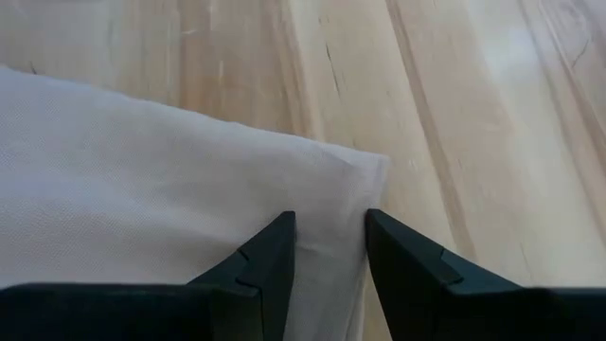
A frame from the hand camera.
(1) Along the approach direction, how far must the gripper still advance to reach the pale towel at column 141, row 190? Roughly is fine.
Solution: 0.01 m.
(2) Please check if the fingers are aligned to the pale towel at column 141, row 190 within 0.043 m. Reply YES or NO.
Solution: NO.
